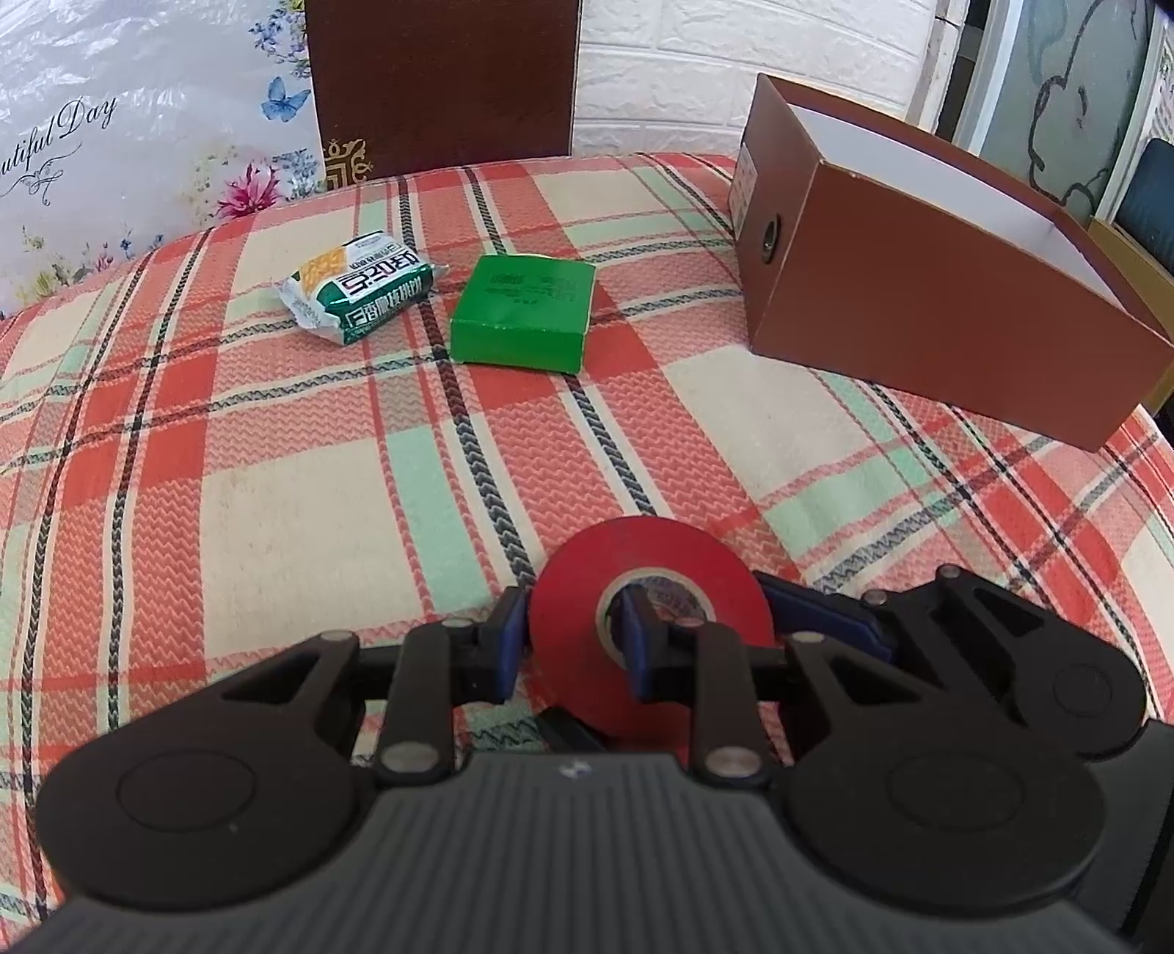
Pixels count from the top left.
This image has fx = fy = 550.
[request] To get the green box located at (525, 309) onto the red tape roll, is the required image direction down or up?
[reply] down
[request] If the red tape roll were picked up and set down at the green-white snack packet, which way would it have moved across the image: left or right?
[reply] left
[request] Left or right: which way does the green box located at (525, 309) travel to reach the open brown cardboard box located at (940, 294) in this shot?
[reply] right
